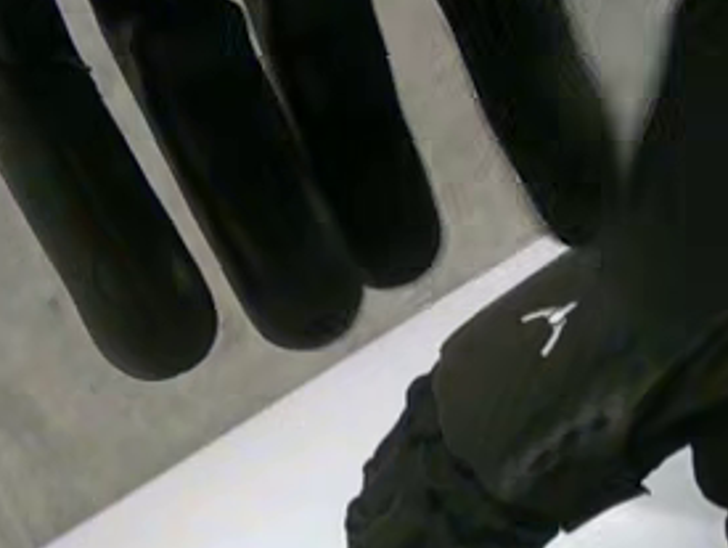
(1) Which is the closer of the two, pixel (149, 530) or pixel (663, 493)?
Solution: I'd say pixel (663, 493).
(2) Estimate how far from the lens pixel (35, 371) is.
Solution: Around 0.754 meters.
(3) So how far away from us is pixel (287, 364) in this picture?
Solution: It's about 0.863 meters away.
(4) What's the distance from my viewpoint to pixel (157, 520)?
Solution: I'd say 0.699 meters.
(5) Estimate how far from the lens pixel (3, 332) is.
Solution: The camera is 0.743 meters from pixel (3, 332).
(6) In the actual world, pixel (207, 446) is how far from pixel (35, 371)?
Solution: ~0.143 meters
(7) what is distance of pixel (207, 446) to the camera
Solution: Approximately 0.817 meters.
